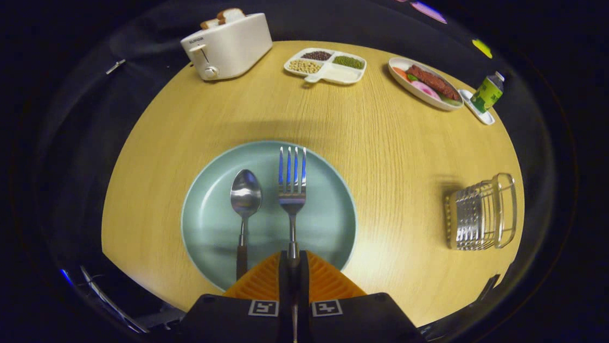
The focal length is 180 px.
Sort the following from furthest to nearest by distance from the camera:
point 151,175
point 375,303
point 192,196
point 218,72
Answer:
point 218,72 → point 151,175 → point 192,196 → point 375,303

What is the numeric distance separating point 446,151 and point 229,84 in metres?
0.448

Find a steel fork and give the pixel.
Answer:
(292,183)

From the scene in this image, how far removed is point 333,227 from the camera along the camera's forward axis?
0.594ft

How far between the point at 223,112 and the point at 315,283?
0.317 meters

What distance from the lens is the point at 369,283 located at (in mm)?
154

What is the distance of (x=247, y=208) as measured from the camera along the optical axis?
0.604 ft

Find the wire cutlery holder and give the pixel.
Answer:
[481,211]

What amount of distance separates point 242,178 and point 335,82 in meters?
0.259

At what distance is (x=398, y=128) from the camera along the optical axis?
252 millimetres

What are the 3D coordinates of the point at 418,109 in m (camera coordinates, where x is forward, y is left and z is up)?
(0.275, -0.222, 0.144)

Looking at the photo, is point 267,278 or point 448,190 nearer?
point 267,278

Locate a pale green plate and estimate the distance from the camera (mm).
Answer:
(324, 221), 185 mm

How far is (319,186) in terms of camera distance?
20.2 cm

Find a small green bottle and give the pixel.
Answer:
(487,93)

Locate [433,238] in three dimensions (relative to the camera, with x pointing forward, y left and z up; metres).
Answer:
(0.171, -0.171, -0.095)

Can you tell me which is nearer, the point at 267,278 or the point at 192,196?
the point at 267,278

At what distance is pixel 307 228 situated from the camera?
0.184 metres

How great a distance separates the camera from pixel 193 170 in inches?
8.98

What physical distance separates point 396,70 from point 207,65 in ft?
1.387

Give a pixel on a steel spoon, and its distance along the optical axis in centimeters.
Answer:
(245, 197), 18.8 centimeters

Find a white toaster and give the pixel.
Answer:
(226, 46)

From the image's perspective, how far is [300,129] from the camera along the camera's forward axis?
0.826 feet
